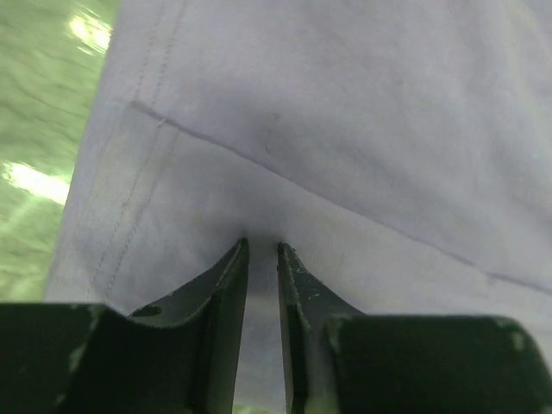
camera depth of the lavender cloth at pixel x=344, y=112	14.5 cm.
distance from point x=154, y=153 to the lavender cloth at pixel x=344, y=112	8.1 cm.
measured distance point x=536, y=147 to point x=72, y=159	21.6 cm.
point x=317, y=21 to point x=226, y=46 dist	3.8 cm.
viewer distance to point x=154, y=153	13.3 cm.
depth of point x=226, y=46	12.9 cm.
